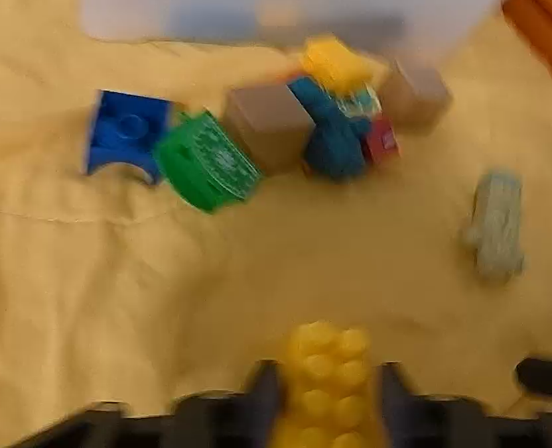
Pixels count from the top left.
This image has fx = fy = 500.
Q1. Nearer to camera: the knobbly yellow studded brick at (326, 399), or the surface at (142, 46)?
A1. It looks like the knobbly yellow studded brick at (326, 399) is nearer.

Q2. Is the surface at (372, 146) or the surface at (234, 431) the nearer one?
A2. The closer one is the surface at (234, 431).

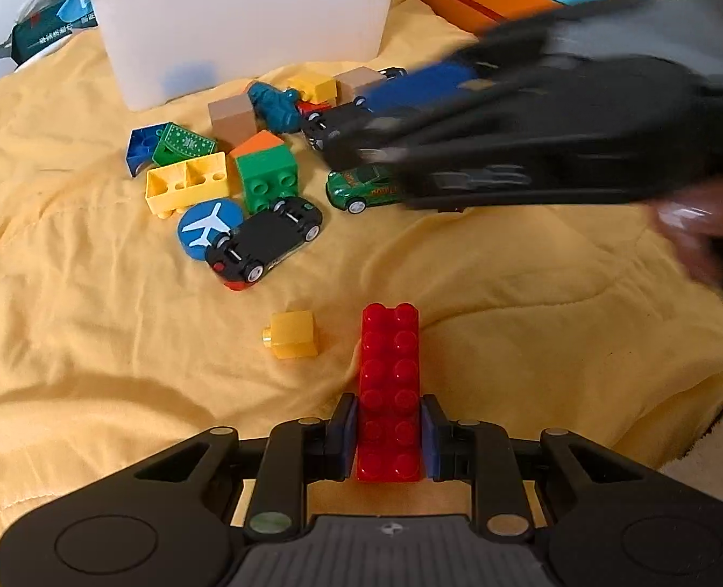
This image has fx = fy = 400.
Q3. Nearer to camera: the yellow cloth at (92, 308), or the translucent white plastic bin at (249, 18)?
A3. It looks like the yellow cloth is nearer.

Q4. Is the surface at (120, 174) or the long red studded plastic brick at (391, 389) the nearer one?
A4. The closer one is the long red studded plastic brick at (391, 389).

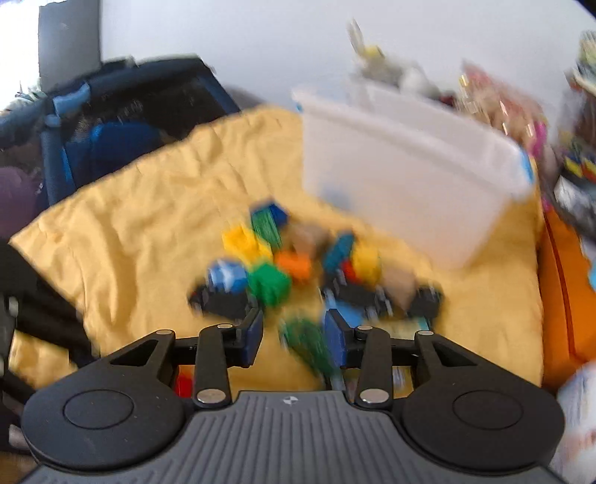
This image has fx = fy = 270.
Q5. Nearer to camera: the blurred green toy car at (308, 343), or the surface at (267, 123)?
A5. It looks like the blurred green toy car at (308, 343) is nearer.

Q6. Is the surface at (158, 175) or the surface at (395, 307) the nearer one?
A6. The closer one is the surface at (395, 307).

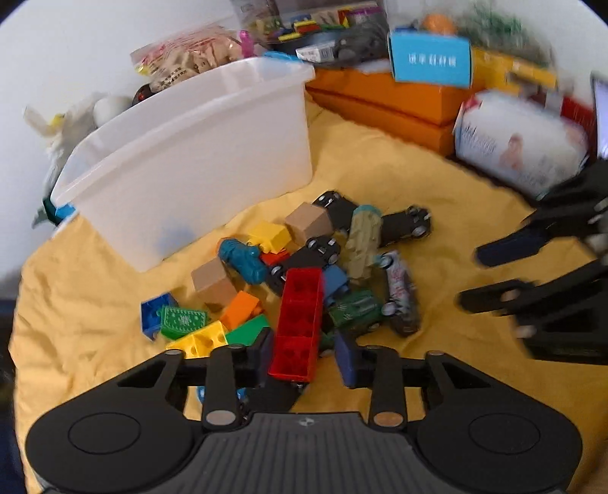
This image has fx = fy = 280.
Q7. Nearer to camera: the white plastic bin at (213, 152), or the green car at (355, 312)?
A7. It looks like the green car is nearer.

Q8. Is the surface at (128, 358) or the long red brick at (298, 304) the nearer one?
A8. The closer one is the long red brick at (298, 304).

